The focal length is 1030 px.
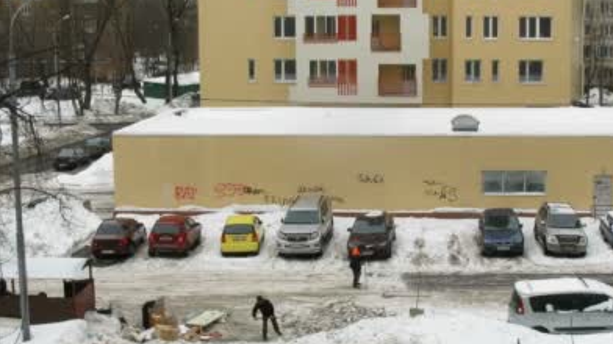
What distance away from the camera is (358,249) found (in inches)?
1236

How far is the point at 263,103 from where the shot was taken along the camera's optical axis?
52.7m

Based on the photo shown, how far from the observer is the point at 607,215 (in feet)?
111

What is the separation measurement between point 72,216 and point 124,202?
3546 mm

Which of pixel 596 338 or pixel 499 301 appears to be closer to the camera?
pixel 596 338

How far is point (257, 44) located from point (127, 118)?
2620 centimetres

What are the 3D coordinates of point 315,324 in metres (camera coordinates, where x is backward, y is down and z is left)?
(-25.06, 3.70, -0.21)

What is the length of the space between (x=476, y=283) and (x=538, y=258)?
3.17 meters

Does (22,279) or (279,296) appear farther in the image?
(279,296)

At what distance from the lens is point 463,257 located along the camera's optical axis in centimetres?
3234

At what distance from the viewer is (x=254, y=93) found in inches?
2082

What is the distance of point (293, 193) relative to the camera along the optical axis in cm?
3695

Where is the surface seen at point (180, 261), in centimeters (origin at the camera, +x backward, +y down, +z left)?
(-3239, 281, 392)

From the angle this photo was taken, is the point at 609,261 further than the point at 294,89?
No

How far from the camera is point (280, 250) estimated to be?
3220cm

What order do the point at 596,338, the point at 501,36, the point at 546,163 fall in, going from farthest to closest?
the point at 501,36, the point at 546,163, the point at 596,338

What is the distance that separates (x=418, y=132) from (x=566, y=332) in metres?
16.0

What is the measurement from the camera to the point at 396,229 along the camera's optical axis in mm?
35070

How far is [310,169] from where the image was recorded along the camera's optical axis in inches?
1455

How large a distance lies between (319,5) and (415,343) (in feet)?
108

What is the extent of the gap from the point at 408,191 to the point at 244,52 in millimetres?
18774

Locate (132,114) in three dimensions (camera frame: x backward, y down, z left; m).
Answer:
(-78.61, -4.31, 13.14)

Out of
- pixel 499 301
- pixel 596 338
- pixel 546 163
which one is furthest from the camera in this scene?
pixel 546 163
